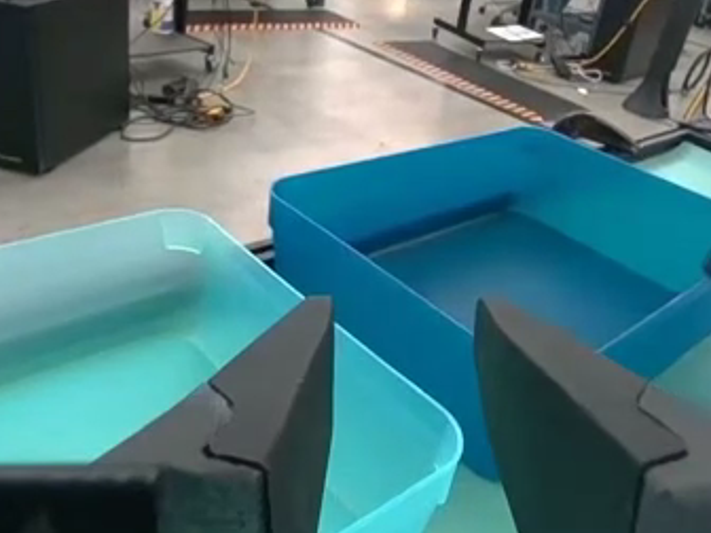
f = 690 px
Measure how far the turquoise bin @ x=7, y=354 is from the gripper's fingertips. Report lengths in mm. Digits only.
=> 268
